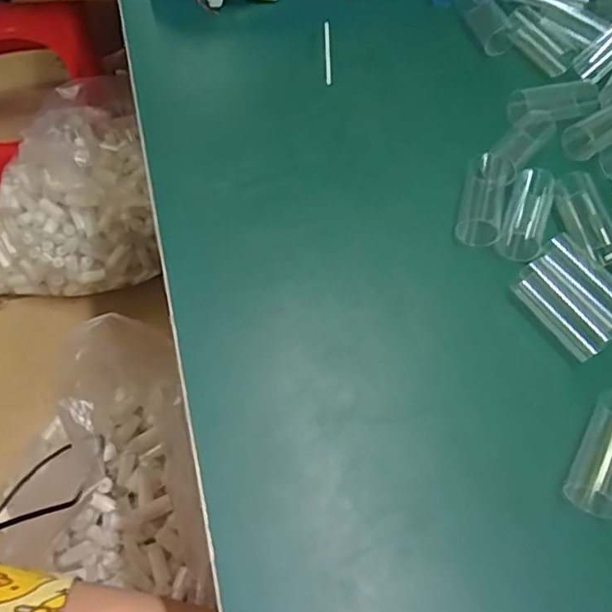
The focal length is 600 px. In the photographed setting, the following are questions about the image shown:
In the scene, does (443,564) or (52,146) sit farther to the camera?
(52,146)

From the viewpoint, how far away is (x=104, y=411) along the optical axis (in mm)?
842

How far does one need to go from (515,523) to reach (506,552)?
12 mm

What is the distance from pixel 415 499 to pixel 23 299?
1.05 meters

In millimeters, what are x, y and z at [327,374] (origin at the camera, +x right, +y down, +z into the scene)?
(9, 30, 271)

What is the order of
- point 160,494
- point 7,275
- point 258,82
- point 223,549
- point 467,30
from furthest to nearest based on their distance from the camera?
1. point 7,275
2. point 160,494
3. point 467,30
4. point 258,82
5. point 223,549

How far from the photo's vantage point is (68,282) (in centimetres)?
104.5

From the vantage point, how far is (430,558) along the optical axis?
231 mm

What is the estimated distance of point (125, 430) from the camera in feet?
2.79

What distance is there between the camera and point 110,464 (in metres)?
0.82

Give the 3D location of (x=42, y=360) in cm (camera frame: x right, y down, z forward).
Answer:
(-45.4, 9.4, 103.0)

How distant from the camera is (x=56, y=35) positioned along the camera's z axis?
3.349 feet

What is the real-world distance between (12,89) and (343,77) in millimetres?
1270

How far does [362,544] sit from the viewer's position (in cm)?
23.2

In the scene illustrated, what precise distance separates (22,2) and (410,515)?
0.98 meters

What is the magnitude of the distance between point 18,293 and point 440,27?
3.092ft

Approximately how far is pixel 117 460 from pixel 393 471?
2.180 feet

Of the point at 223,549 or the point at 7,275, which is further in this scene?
the point at 7,275

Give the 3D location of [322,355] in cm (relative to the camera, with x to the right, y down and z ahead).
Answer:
(0.8, 2.2, 27.5)

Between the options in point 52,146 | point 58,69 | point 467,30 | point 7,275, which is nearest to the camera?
point 467,30

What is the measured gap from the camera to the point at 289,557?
0.23 meters

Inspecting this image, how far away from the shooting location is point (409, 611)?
0.22 metres
